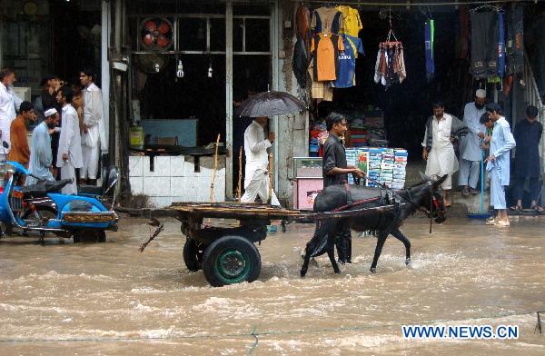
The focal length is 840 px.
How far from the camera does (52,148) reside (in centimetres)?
1445

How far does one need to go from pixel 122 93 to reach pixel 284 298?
25.5ft

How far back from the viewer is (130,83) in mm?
15523

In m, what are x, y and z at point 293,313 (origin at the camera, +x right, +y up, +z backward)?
(0.20, -1.28, -7.91)

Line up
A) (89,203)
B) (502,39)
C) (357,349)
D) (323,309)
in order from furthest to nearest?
1. (502,39)
2. (89,203)
3. (323,309)
4. (357,349)

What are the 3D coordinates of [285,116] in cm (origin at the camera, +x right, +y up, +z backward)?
(24, 113, -1543)

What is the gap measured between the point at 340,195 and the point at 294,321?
2.38 metres

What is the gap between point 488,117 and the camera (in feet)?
50.6

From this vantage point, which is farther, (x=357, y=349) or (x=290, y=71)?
(x=290, y=71)

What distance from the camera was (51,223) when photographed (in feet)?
39.5

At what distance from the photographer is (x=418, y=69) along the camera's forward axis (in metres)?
18.6

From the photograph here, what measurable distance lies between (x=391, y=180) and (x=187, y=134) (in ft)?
12.8

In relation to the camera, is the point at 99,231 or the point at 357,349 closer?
the point at 357,349

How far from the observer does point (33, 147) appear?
43.0 ft

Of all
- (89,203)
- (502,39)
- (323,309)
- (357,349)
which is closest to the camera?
(357,349)

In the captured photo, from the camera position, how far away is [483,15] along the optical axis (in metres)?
15.4

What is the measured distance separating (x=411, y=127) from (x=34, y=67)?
8335mm

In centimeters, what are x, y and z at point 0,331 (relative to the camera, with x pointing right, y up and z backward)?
(-235, -132, -725)

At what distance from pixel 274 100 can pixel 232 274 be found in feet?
12.9

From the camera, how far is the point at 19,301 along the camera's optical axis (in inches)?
333

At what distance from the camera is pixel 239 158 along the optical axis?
15.0 meters

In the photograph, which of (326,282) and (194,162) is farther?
(194,162)

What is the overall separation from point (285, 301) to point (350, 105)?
32.7 feet
